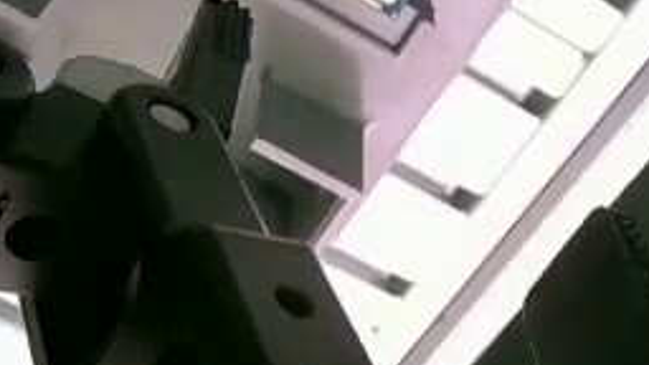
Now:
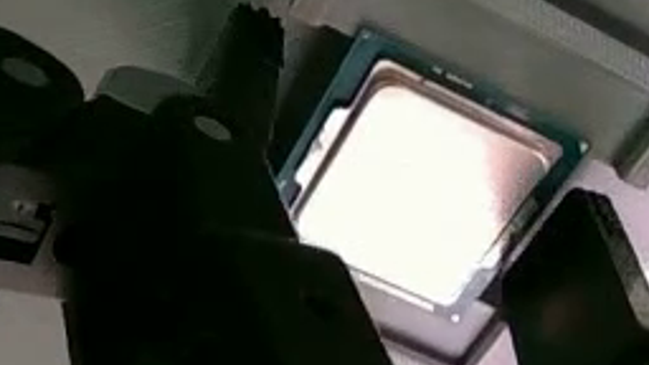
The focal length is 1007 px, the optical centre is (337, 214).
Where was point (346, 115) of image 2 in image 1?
out of view
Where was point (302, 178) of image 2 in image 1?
out of view
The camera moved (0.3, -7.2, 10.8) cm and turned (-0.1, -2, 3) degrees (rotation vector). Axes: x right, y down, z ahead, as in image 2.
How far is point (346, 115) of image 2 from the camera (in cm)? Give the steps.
Same point in image 1: out of view, so can't triangulate
Depth: about 13.9 cm
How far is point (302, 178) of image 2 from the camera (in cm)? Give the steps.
Same point in image 1: out of view, so can't triangulate
Depth: about 14.5 cm
